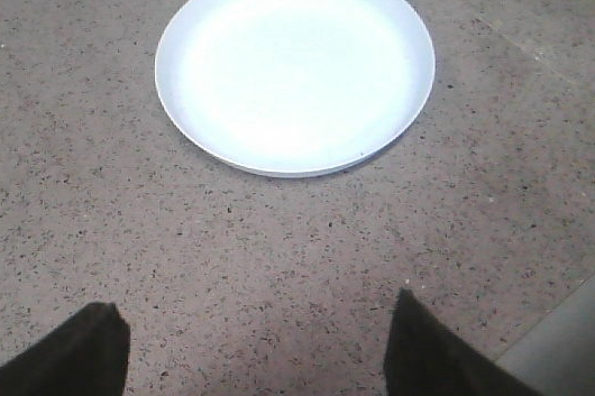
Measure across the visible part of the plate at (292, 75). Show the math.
Real size ≈ 18.0 cm
Edges: (155, 75), (433, 75)
Size in pixels = 433 - 155 = 278 px
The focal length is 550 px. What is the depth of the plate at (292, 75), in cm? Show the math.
Depth = focal length × real size / size in pixels = 550 × 18.0 / 278 = 35.6 cm
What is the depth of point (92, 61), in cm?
40.1
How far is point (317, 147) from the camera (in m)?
0.35
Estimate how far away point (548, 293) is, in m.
0.30
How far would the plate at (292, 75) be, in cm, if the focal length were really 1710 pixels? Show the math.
Depth = focal length × real size / size in pixels = 1710 × 18.0 / 278 = 110.7 cm
